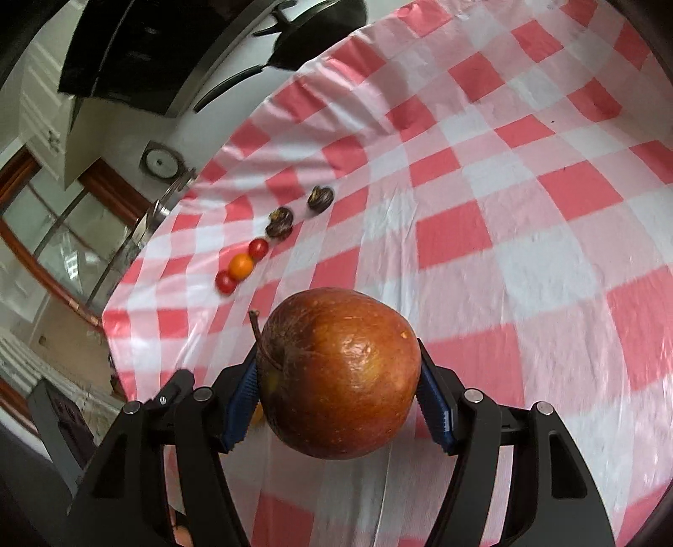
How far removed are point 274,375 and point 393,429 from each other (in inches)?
1.79

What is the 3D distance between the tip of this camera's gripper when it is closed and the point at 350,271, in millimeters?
109

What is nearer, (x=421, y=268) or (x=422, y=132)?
(x=421, y=268)

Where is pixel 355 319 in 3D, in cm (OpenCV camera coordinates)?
(0.5, 1.3, 7.9)

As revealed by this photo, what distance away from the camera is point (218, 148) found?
965 mm

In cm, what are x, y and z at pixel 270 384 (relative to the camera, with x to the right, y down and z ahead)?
(-2.3, 3.6, 8.1)

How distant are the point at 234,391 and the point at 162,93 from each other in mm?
1144

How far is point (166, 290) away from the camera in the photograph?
357mm

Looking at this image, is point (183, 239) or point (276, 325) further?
point (183, 239)

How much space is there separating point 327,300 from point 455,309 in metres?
0.09

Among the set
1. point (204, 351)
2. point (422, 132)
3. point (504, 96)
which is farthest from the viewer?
point (204, 351)

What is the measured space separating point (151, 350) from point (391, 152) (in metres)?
0.48

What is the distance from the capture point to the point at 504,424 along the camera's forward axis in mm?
61

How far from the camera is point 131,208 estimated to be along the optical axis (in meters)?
1.22

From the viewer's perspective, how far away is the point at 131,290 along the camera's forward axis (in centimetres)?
34.4

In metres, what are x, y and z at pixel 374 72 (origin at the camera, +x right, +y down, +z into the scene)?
(0.044, -0.259, 0.247)

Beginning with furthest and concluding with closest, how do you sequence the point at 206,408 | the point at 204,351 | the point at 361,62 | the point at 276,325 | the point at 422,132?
the point at 204,351, the point at 422,132, the point at 361,62, the point at 276,325, the point at 206,408

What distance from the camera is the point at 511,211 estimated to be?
15.0cm

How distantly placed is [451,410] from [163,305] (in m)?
0.43

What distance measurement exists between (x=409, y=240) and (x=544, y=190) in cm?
11.8

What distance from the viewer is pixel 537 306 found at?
10.6 centimetres

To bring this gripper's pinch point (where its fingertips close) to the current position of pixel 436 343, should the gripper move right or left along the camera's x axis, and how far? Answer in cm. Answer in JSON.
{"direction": "right", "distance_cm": 5.4}

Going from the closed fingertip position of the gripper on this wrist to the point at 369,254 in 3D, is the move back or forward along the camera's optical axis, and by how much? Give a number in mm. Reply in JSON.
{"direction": "forward", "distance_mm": 96}

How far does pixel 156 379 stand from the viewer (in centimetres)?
32.9

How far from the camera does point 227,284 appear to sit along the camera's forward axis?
1.248 feet

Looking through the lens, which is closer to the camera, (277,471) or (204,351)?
(277,471)

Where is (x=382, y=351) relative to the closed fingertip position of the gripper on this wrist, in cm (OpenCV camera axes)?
(1.2, -1.4, -5.3)
